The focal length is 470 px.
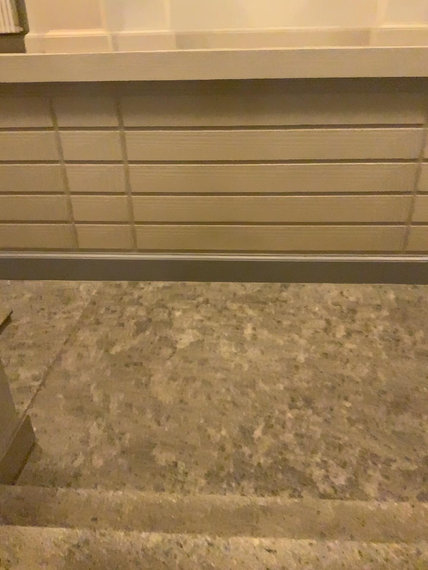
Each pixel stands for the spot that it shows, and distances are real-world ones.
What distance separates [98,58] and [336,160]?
2.26 meters

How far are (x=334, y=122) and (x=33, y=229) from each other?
3105 mm

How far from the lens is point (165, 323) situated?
428cm

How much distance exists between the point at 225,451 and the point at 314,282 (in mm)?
2394

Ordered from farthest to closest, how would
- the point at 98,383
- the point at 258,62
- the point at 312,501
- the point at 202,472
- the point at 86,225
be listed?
the point at 86,225, the point at 258,62, the point at 98,383, the point at 202,472, the point at 312,501

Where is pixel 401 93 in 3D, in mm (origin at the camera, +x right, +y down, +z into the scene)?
(1611, -1588, 4062)

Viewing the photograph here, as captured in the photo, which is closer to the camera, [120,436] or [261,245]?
[120,436]

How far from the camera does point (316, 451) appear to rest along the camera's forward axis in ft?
9.64

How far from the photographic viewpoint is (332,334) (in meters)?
4.09

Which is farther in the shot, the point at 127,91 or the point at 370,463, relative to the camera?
the point at 127,91

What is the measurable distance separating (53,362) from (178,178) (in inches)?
79.8

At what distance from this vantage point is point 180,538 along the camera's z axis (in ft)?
7.13

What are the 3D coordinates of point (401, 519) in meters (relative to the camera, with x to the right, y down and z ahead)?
(0.94, 1.20, 2.36)

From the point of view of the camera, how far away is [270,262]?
488 centimetres

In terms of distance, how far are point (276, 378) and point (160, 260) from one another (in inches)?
76.3

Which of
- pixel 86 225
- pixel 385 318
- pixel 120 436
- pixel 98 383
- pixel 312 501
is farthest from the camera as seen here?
pixel 86 225

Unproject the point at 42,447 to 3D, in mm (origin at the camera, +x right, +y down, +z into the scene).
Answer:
(-1081, 1070, 3004)

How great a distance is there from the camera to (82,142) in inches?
173

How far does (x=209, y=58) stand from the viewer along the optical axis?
13.1 feet

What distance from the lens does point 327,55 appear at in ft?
12.9

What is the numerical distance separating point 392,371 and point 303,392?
2.47 ft

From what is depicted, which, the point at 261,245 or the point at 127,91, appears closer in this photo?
the point at 127,91

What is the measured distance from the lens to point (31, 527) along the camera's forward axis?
89.1 inches
